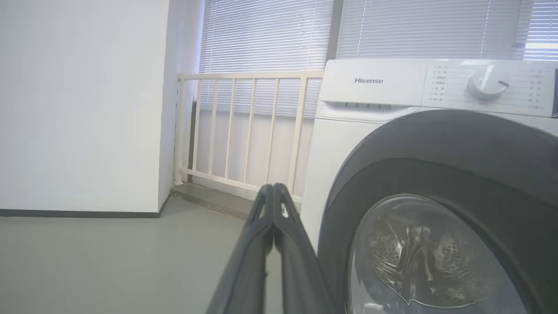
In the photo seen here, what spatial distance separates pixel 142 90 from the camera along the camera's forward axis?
3.928ft

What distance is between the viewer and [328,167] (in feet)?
1.476

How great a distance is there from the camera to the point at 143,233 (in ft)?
3.772

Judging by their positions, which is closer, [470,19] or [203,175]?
[470,19]

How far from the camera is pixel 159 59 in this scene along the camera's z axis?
119.4 cm

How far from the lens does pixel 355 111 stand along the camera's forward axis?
42.6 centimetres

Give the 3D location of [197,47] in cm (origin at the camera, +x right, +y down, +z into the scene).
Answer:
(-59.8, -78.4, 159.5)

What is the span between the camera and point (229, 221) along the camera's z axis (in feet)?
4.577

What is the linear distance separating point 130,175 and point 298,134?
101.6cm

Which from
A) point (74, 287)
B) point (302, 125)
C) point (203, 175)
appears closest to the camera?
point (74, 287)

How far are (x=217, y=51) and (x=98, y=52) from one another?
2.337 feet

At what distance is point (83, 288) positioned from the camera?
2.435 feet

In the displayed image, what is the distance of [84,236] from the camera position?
3.473 feet

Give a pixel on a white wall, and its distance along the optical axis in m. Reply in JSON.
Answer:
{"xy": [83, 104], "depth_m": 1.133}

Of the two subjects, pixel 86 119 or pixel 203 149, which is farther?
pixel 203 149

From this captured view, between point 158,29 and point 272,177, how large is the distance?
1063 mm

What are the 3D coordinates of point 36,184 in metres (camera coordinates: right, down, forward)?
(-1.345, 0.178, 1.134)

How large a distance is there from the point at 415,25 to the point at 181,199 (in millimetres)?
1903
